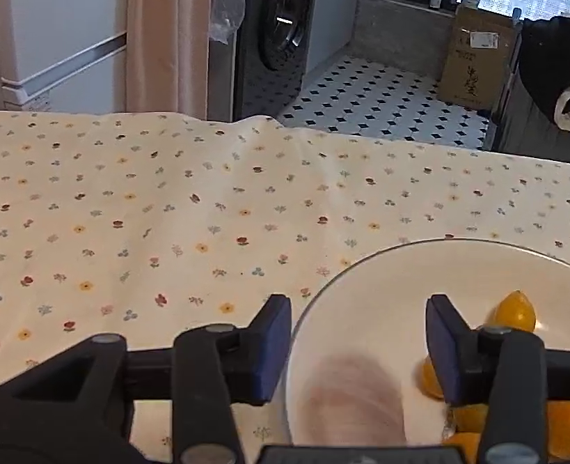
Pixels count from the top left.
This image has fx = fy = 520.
Question: Camera distance of point column 427, row 138, in centimetres?
Answer: 203.3

Question: Distance of point column 318, row 107 from camera < 500 cm?
Answer: yep

Question: So how far away from us is point column 221, row 262 in this picture, in centimetres?
Answer: 30.9

Question: How much distance separates the camera from point column 190, row 402, in centimetres?
Answer: 7.8

Question: depth of point column 250, row 180
(Unit: centimetres)
Answer: 38.3

Question: Does point column 193, row 65 or point column 470, row 233 sit farther from the camera?
Answer: point column 193, row 65

Question: need distance point column 470, row 233 to point column 190, row 402
(Unit: centimetres)
Answer: 31.3

